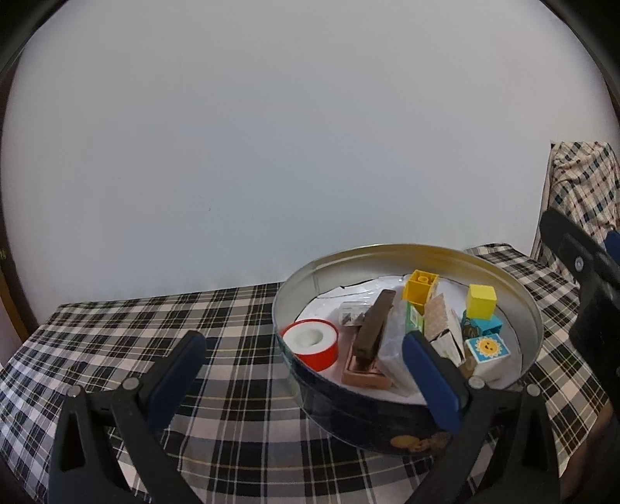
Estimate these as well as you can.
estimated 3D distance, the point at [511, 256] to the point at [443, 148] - 26.7cm
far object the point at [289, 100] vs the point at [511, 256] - the point at [511, 256]
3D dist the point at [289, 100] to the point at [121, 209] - 33.1cm
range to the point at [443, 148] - 33.7cm
